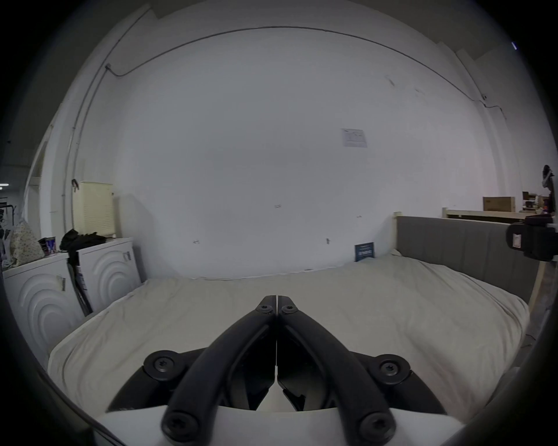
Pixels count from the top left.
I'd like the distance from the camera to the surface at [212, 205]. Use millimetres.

It's about 1129 mm away.

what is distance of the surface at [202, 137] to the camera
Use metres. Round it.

Somewhere near 1.08 m.

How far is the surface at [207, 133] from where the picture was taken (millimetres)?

Its depth is about 1082 mm.

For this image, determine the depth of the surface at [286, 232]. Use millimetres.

Depth: 1163 mm.

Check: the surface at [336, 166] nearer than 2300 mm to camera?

yes

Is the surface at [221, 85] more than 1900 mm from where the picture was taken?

no

